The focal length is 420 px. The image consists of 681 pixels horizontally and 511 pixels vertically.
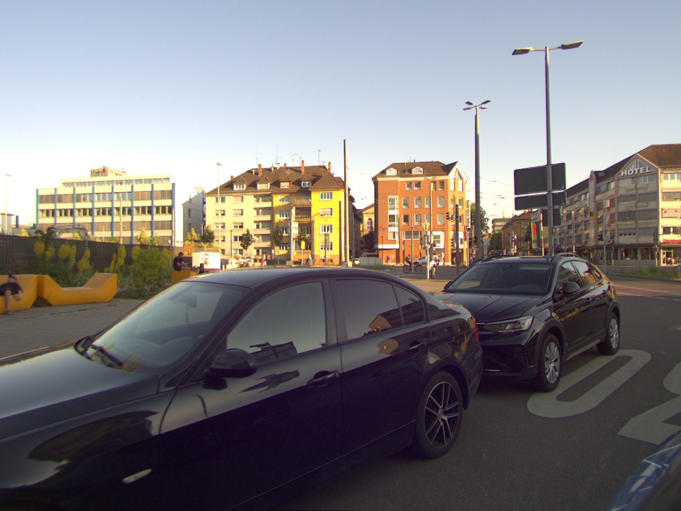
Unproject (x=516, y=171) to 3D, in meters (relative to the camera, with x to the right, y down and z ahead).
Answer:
(6.69, -3.08, 16.49)

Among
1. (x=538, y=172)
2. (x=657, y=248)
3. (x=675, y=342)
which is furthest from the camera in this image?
(x=657, y=248)

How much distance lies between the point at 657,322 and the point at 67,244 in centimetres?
2125

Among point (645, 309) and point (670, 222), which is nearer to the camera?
point (645, 309)

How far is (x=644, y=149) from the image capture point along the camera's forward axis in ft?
262

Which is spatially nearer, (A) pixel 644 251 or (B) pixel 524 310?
(B) pixel 524 310

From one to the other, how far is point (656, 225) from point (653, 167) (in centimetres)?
980

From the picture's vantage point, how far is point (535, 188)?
16167 millimetres

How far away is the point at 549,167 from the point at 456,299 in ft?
45.5

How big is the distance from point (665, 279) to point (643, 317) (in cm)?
1670

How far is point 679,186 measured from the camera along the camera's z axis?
2998 inches

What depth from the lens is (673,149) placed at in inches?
3148

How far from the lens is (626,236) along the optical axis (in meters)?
81.1

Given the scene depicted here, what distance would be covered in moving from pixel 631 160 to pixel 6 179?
96.4m

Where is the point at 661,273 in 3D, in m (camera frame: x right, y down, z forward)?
(19.24, 1.05, 26.59)

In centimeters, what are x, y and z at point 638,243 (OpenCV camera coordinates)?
(5348, -216, 7914)

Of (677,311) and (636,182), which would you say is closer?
(677,311)

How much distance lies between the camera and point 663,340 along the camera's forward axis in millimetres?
7454

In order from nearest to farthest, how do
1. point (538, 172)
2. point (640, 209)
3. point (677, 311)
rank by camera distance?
point (677, 311) < point (538, 172) < point (640, 209)

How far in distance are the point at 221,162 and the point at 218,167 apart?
59 cm

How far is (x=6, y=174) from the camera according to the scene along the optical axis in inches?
1668

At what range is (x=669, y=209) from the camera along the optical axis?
7637cm

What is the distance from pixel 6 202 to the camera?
1666 inches
